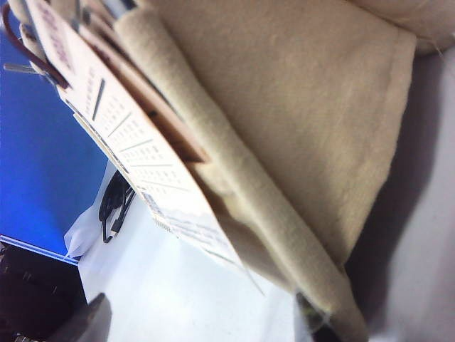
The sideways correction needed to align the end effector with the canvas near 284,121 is 2.5 cm right.
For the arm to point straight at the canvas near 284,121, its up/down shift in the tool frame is 4.2 cm up.
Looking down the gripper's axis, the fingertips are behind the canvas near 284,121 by 3.2 cm.
